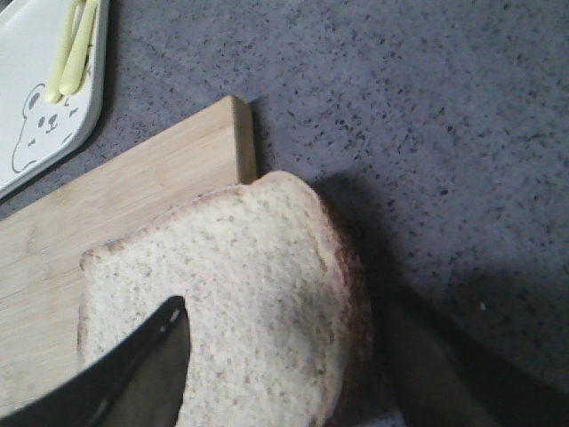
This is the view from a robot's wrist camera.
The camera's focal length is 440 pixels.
In terms of distance from the camera, by what margin does the spot at pixel <345, 96> exceed the spot at pixel <554, 302>? Round it. -> That's about 3 inches.
How far away from the viewer does the spot at pixel <116, 240> sit? Round it. -> 8 inches or so.
Distance of the spot at pixel <166, 251> from the lens? Round it. -> 8 inches, roughly.
What's the distance to the spot at pixel <236, 139> from the camera position? Round it. -> Roughly 9 inches.
I want to know how far the spot at pixel <38, 47> is from the camera. Round it. -> Its depth is about 17 inches.
What depth does the camera see the spot at pixel <214, 132> at? Round it. -> Approximately 9 inches.
